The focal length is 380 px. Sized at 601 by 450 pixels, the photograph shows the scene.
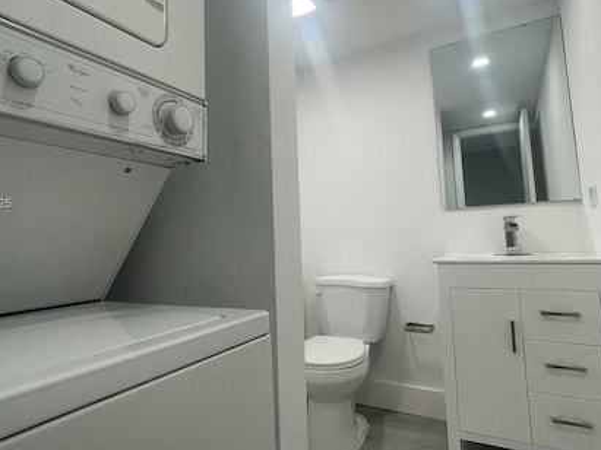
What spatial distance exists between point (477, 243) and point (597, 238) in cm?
55

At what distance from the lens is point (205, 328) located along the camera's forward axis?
22.1 inches

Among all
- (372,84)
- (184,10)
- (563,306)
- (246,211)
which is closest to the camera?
(184,10)

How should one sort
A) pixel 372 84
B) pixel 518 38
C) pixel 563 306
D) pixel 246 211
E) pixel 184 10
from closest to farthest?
pixel 184 10 < pixel 246 211 < pixel 563 306 < pixel 518 38 < pixel 372 84

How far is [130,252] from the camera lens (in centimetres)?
104

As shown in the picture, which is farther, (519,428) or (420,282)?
(420,282)

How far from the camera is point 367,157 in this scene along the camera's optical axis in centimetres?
243

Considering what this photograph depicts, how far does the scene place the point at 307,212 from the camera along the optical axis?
2.61 metres

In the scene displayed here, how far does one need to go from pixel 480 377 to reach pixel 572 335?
0.39 m

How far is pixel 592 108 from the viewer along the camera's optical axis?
1.54 meters

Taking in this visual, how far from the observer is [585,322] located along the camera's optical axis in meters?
1.50

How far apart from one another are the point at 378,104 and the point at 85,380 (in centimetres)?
234

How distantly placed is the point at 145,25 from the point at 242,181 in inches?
14.8

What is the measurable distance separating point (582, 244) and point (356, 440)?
1.48 meters

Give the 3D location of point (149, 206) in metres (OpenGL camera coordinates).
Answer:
(-0.34, 0.04, -0.83)

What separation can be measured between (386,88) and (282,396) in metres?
2.06

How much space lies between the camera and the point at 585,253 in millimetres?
1875

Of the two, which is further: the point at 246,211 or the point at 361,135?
the point at 361,135

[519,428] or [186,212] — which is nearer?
[186,212]

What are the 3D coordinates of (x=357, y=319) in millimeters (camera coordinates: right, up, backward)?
(315, -525, -2168)

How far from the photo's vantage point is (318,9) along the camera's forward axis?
2003mm

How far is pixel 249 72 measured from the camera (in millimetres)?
904

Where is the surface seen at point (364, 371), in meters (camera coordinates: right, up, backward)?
(0.29, -0.67, -1.79)
